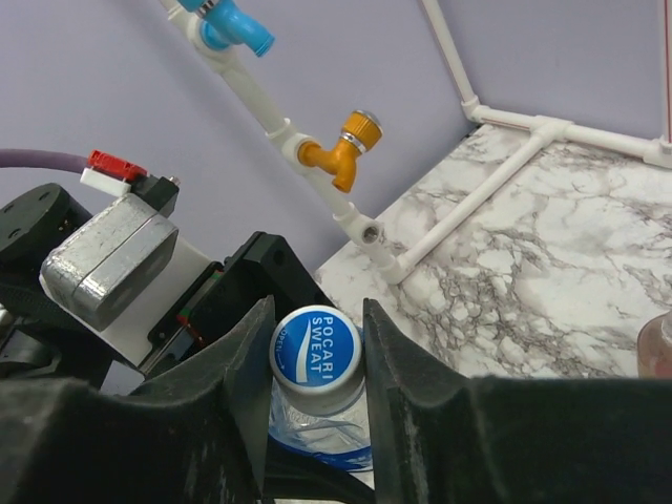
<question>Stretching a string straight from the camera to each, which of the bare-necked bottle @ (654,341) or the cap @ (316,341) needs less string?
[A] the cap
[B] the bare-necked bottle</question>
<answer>A</answer>
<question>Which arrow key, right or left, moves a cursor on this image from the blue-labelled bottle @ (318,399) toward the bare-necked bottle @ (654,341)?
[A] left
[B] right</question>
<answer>B</answer>
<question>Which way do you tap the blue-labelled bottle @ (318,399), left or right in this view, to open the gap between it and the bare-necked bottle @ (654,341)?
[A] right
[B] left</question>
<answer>B</answer>
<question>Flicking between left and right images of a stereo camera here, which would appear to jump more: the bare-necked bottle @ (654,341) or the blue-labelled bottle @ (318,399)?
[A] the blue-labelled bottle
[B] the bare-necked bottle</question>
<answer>A</answer>
